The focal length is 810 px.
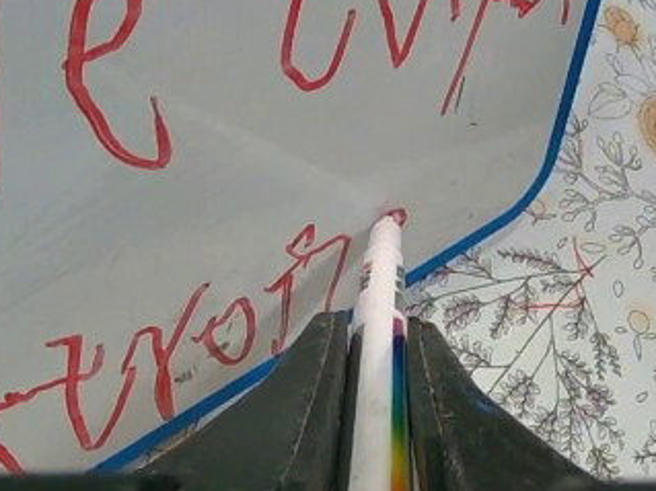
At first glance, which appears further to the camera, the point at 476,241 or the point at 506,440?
the point at 476,241

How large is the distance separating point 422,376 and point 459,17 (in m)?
0.102

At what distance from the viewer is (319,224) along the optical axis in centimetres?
19.1

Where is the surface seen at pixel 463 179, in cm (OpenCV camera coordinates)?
(3.9, -1.9, 23.0)

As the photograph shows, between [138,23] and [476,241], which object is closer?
[138,23]

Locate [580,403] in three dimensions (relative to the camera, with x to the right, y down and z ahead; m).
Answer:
(0.083, 0.052, 0.259)

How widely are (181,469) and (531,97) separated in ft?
0.582

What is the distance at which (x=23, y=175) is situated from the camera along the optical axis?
12.9 centimetres

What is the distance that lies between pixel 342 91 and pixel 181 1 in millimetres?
48

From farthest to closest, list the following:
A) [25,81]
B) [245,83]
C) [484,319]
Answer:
[484,319], [245,83], [25,81]

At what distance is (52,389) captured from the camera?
16.0 centimetres

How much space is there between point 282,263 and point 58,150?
0.070 metres

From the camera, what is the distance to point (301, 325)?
21.1cm

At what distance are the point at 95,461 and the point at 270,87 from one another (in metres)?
0.092

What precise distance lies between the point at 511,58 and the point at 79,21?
0.122 metres

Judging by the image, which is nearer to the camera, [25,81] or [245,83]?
[25,81]

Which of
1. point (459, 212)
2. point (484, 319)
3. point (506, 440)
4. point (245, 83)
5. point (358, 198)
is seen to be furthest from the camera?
point (484, 319)

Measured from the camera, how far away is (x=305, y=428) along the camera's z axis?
3.60 inches

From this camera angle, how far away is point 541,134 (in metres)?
0.247

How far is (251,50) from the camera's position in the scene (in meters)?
0.146

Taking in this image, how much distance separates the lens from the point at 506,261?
274mm

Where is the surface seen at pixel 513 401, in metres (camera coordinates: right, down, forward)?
(0.059, 0.049, 0.252)

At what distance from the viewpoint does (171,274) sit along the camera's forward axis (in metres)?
0.166
